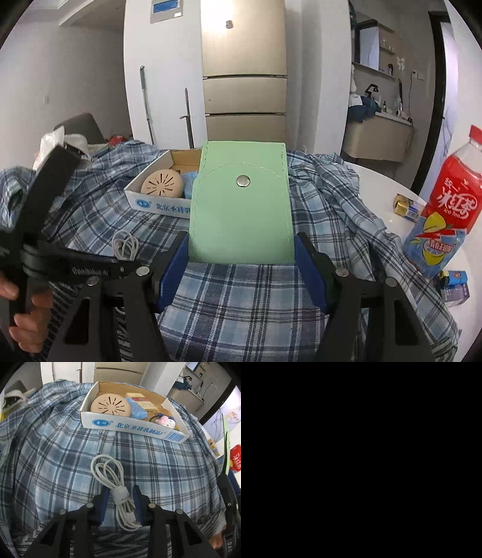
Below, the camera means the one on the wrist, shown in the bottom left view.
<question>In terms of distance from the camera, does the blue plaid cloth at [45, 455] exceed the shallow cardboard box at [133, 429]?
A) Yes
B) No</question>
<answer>B)</answer>
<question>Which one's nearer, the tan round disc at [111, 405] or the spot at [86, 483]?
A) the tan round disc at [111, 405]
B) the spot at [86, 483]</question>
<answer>B)</answer>
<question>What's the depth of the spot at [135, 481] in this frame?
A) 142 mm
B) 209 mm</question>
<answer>A)</answer>
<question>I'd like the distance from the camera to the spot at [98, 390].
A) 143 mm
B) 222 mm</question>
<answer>B)</answer>
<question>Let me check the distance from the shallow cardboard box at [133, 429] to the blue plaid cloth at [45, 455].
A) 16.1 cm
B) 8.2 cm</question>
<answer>A)</answer>
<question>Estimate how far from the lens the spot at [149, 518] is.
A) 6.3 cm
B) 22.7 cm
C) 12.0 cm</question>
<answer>A)</answer>
